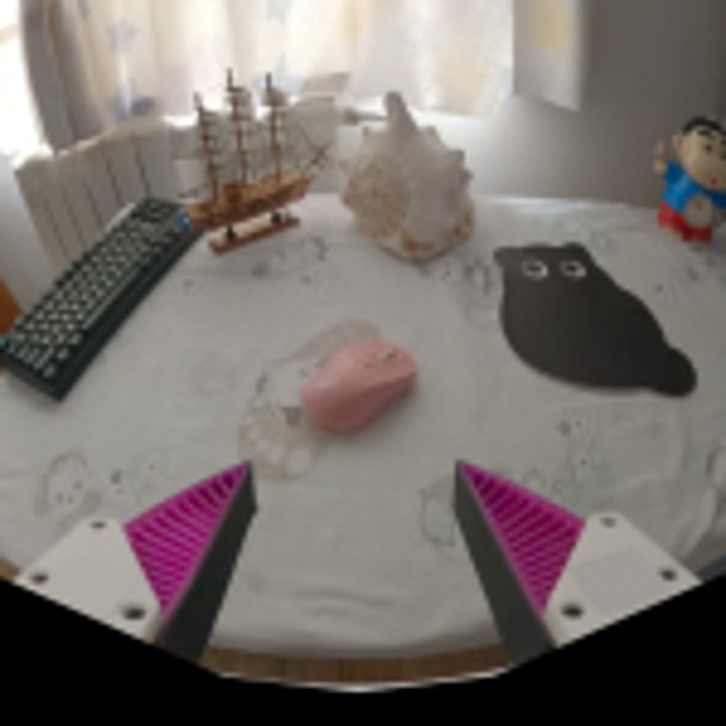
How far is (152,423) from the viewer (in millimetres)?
359

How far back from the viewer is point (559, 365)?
0.402m

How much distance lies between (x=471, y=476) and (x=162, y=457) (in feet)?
0.962

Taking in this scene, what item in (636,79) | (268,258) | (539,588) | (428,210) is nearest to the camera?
(539,588)

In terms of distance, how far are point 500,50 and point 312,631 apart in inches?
31.41

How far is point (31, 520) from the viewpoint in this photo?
0.902 ft

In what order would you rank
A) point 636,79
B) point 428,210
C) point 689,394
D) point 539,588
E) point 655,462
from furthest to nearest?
point 636,79, point 428,210, point 689,394, point 655,462, point 539,588

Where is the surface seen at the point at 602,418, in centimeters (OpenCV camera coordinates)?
(22.8, 6.0, 35.8)

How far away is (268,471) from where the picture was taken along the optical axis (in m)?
0.336

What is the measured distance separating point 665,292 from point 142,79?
3.449 ft

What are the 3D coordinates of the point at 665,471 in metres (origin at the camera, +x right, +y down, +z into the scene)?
(0.282, 0.114, 0.312)

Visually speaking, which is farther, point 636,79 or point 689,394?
point 636,79

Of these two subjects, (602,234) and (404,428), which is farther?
(602,234)

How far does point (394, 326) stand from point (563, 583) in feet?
1.244

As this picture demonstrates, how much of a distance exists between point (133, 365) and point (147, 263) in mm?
148

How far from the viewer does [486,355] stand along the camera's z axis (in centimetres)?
41.4

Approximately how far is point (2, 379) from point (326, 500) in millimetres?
428

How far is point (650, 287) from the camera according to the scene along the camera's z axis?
1.567 feet

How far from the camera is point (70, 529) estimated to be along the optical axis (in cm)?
27.8

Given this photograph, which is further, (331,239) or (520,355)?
(331,239)

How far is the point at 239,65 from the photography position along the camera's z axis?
0.583m

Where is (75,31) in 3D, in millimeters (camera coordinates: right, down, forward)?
(-544, -588, 444)

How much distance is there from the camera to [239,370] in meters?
0.406
